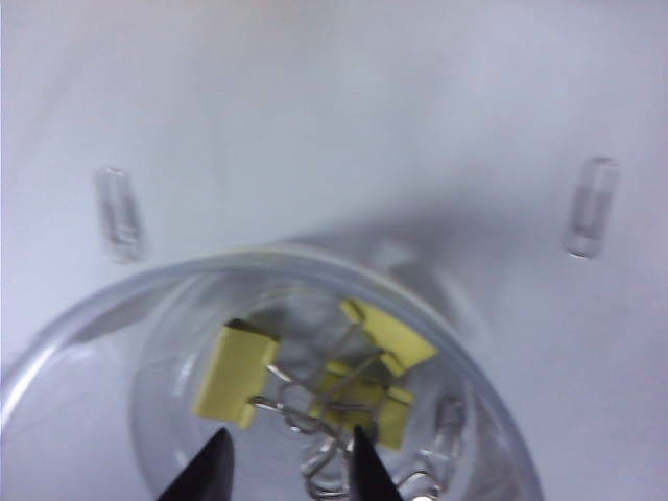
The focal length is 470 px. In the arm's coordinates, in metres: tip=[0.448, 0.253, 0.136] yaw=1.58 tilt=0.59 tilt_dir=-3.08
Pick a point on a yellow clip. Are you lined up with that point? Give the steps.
Yellow clip: pixel (235, 378)
Where the gripper would land: (314, 385)
Gap right in the image ≈ -0.021 m
Gap up in the image ≈ 0.003 m
Image right, in the arm's axes = (cos(yaw), sin(yaw)) = (cos(1.58), sin(1.58)) = (-0.009, 1.000)
Image up, in the arm's axes = (-sin(yaw), cos(yaw)) = (-1.000, -0.009)
Move = gap right * image right + gap up * image up = -0.021 * (-0.009, 1.000) + 0.003 * (-1.000, -0.009) = (-0.003, -0.021) m
New position = tip + move = (0.448, 0.253) + (-0.003, -0.021) = (0.445, 0.232) m
Distance to move = sqrt((-0.003)^2 + (-0.021)^2) = 0.021 m
Lined up (within 0.02 m)? 0.021 >= 0.02, so no
